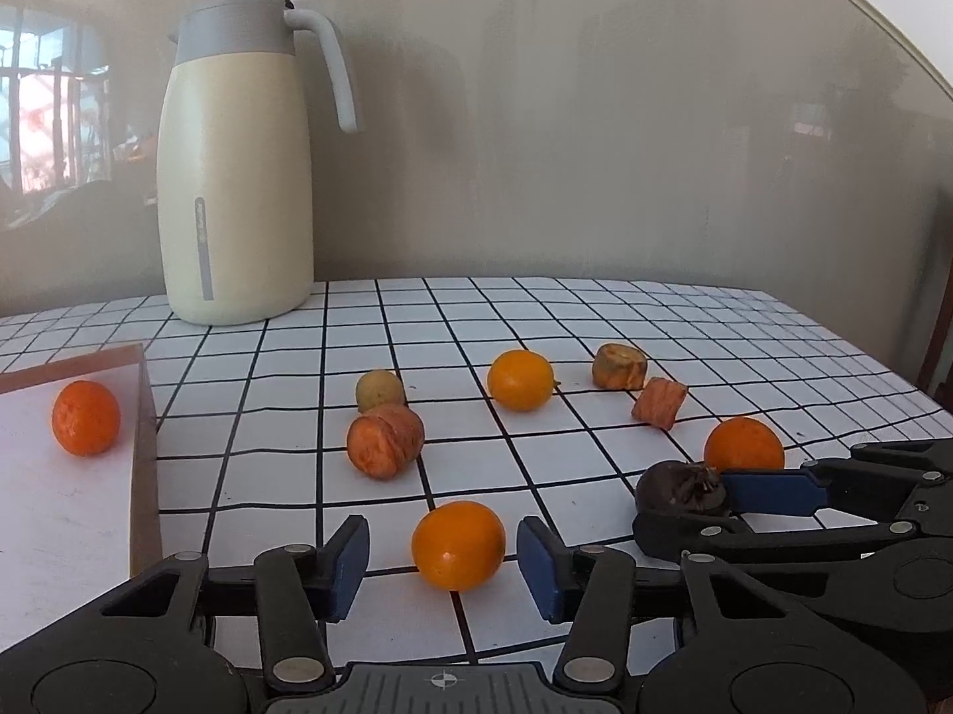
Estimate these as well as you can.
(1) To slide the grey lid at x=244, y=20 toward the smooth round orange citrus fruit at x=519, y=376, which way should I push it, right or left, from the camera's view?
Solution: right
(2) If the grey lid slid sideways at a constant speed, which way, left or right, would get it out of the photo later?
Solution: right
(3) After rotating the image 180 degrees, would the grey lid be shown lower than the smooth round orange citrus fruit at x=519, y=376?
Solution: yes
